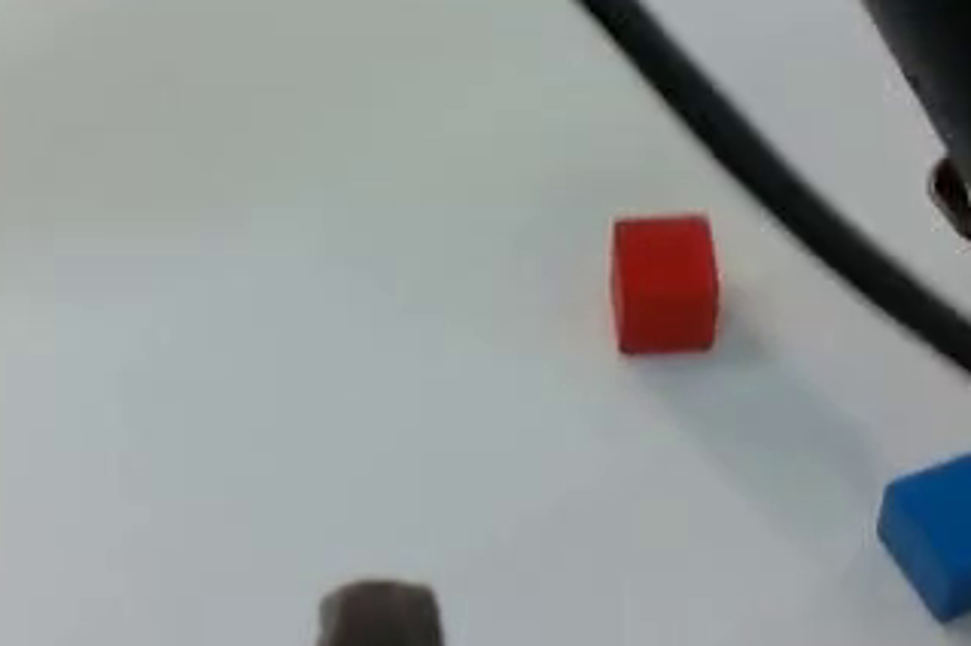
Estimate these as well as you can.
Between the red block located at (665, 278) and the small blue block located at (963, 531), which would max() with key set to pixel x return, the red block located at (665, 278) or the small blue block located at (963, 531)?
A: the red block B: the small blue block

B

To set a cup at the far left of the pair in the image, next to which object should it go, the small blue block located at (963, 531) or the red block located at (665, 278)?
A: the small blue block B: the red block

B

